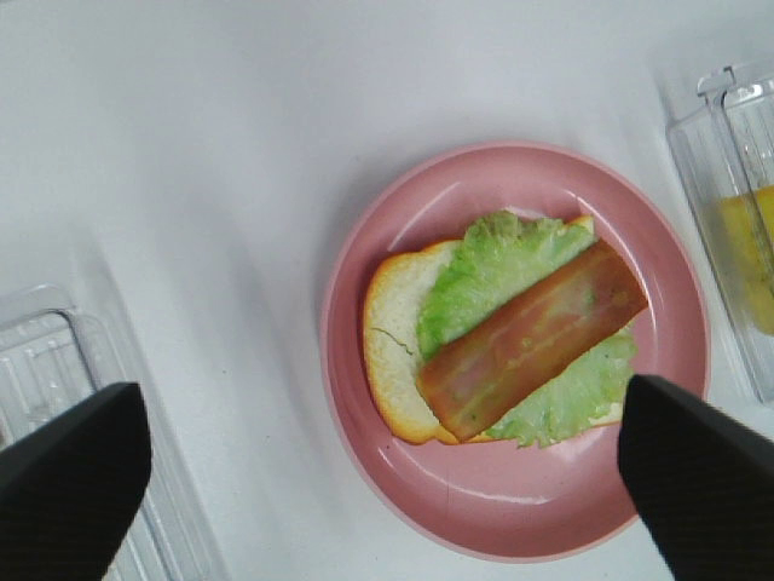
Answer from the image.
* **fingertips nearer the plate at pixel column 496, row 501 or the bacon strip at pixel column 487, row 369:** bacon strip
